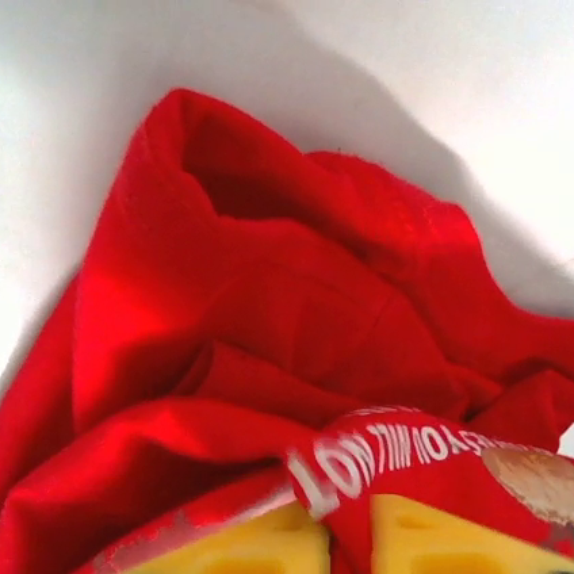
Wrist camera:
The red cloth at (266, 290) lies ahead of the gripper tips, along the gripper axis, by 0.039 metres.
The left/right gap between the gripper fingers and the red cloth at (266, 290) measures 0.019 metres left.
